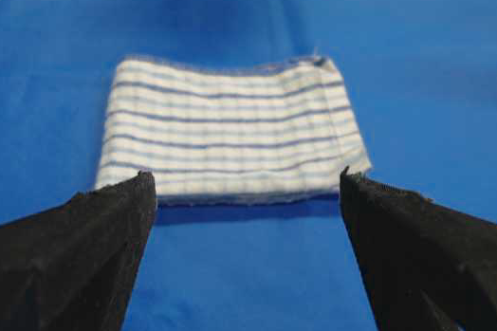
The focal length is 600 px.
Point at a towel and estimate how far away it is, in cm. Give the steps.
Pixel: (266, 134)
Edge pixels: (105, 129), (358, 129)
Size in the image = 358 - 105 = 253 px
Physical size ≈ 18.6 cm
Distance = focal length * physical size / size in the image = 600 * 18.6 / 253 = 44.1 cm
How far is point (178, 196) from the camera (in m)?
0.40
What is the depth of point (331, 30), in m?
0.55
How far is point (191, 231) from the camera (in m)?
0.40
